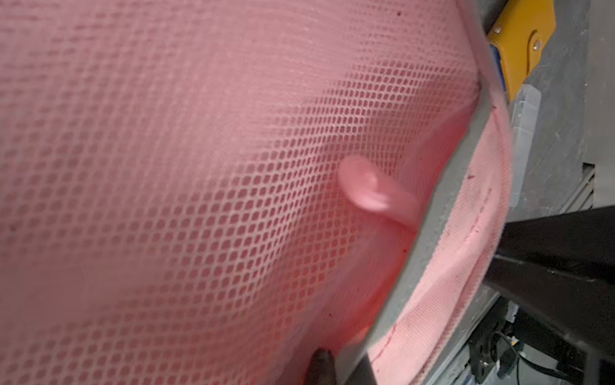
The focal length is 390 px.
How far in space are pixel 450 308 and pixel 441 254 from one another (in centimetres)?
2.1

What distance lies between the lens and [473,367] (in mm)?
466

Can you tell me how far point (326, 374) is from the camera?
0.281 feet

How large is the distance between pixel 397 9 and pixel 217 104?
0.062m

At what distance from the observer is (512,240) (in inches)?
5.84

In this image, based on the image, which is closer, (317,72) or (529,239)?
(317,72)

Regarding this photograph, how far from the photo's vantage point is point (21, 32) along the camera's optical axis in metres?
0.068

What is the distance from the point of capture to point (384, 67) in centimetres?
11.1

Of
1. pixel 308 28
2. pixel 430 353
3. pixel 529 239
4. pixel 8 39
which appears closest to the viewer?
pixel 8 39

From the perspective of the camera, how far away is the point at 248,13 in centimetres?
8.7

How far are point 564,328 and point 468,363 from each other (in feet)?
1.219

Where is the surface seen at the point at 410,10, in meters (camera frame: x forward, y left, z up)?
(0.112, -0.032, 0.052)

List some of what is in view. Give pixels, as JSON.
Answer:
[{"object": "mesh pocket", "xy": [115, 109]}]

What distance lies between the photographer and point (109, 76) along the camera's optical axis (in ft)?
0.249

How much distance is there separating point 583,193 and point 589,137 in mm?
92

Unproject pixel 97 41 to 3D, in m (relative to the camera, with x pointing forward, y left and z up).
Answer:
(0.074, 0.039, 0.027)

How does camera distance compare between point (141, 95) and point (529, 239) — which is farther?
point (529, 239)

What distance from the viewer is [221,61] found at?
85 millimetres
